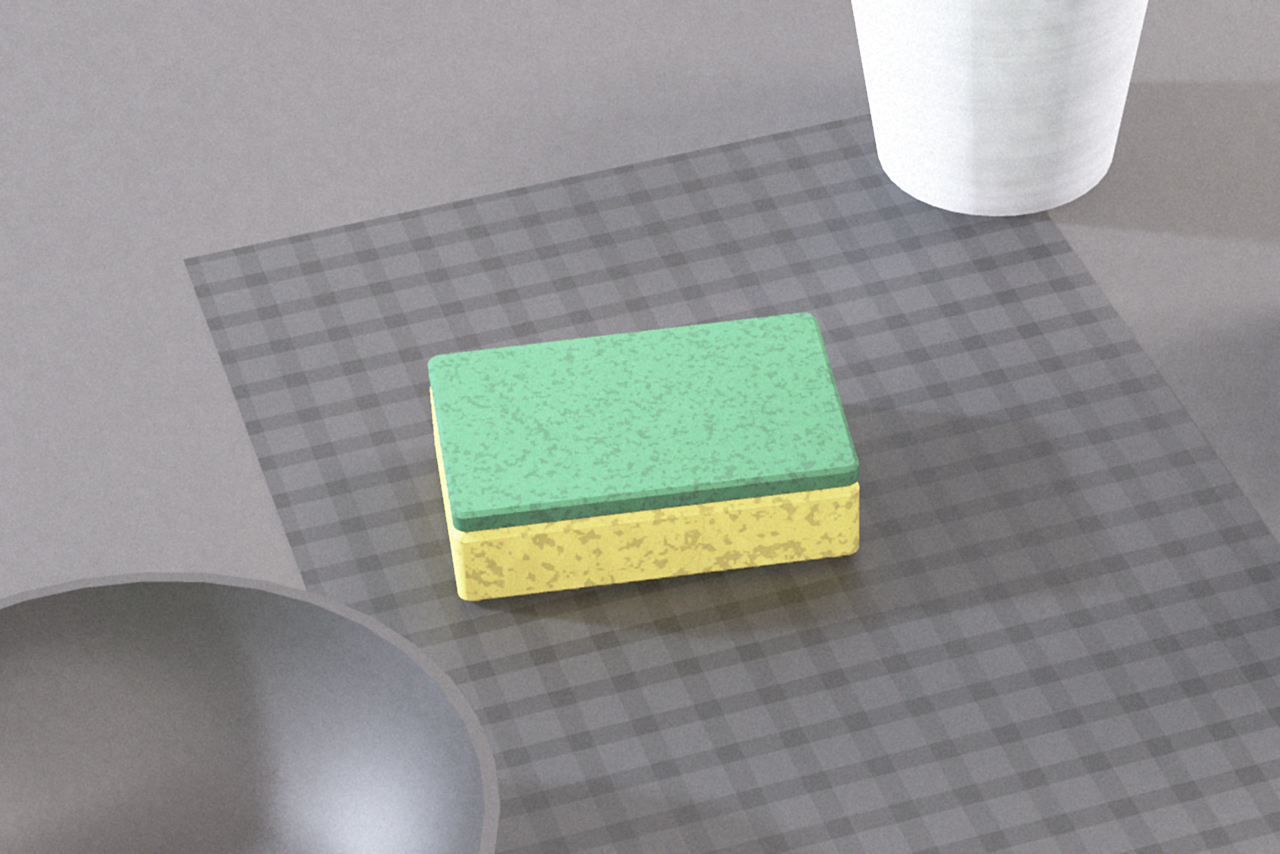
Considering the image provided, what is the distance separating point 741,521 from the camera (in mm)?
841

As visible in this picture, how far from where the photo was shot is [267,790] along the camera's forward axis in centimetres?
78.9

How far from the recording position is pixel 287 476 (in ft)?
2.904

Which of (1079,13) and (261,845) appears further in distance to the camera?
(1079,13)

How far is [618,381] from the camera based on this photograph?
34.02 inches

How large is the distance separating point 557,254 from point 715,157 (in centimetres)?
5.8

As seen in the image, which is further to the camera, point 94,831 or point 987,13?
point 987,13

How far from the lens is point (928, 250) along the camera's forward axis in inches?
37.21

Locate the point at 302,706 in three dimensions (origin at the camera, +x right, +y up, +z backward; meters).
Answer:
(-0.071, -0.059, -0.790)

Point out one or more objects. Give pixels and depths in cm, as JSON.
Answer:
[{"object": "sponge", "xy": [643, 456], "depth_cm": 84.2}]

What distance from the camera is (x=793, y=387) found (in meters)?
0.860

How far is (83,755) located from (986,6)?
288mm

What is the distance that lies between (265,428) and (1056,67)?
214mm

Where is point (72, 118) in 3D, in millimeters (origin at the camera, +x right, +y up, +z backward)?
(-153, 83, -1008)

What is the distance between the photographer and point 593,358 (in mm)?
871

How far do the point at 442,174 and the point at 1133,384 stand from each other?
0.647 feet

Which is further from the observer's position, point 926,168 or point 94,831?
point 926,168

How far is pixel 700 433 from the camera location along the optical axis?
2.782ft
